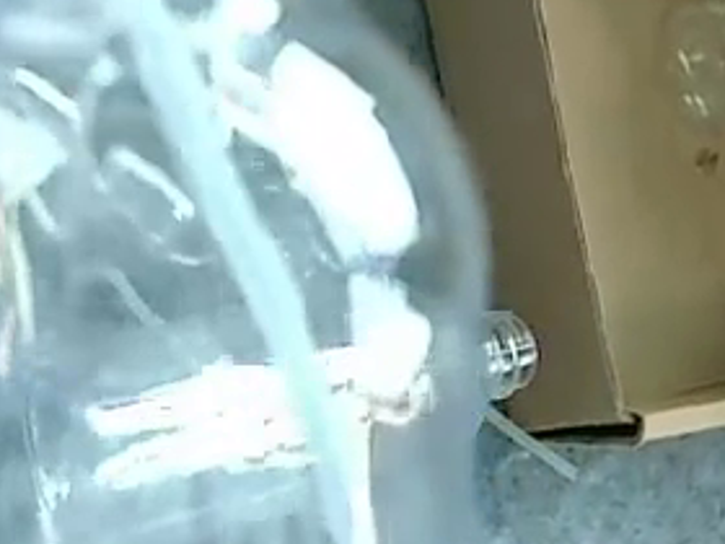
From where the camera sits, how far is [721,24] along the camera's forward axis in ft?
1.18

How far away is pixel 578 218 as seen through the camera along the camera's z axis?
0.26m

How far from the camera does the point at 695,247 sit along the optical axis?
1.119ft

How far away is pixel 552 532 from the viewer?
0.959 feet

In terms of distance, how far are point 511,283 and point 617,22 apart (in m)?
0.11

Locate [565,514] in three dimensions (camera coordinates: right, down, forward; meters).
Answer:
(0.051, 0.061, 0.296)

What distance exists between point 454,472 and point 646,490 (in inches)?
2.93

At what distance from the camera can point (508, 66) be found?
10.95 inches

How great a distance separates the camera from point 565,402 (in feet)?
0.88

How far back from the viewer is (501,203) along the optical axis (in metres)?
0.28

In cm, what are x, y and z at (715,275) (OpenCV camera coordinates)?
(9.9, 0.2, 34.4)

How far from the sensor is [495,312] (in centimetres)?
26.8
